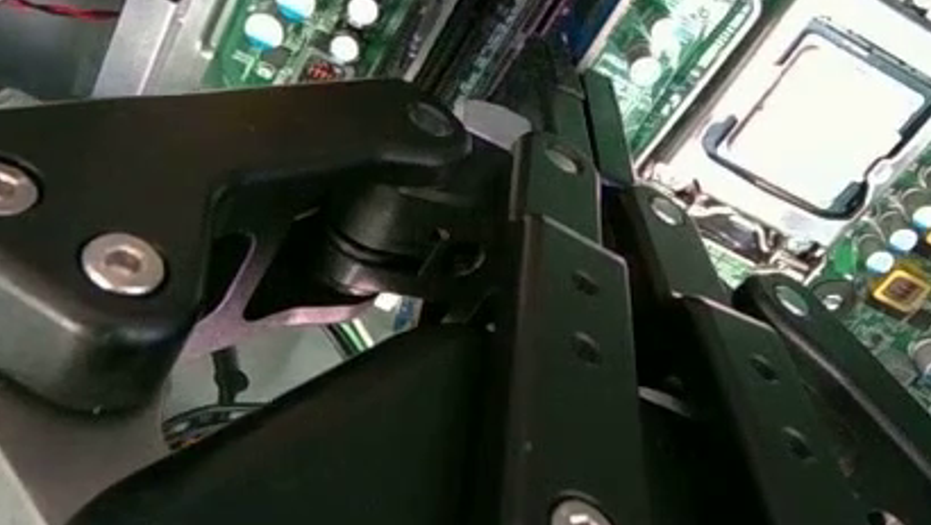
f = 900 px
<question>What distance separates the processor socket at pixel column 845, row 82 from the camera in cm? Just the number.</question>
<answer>18.3</answer>
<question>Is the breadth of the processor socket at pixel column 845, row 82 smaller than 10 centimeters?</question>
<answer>Yes.</answer>
